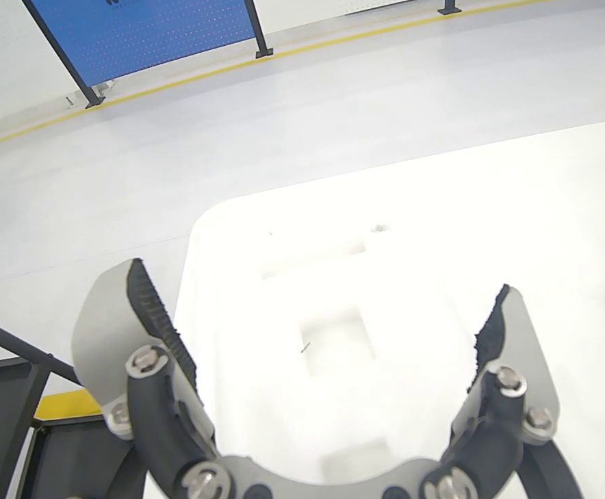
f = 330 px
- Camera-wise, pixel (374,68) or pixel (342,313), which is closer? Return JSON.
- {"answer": "pixel (342,313)"}
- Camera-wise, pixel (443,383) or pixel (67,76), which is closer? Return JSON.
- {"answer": "pixel (443,383)"}
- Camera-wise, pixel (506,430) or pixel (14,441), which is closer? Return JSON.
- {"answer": "pixel (506,430)"}
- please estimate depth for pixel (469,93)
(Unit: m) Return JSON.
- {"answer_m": 1.619}
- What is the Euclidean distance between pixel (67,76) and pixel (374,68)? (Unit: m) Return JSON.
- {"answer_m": 2.389}
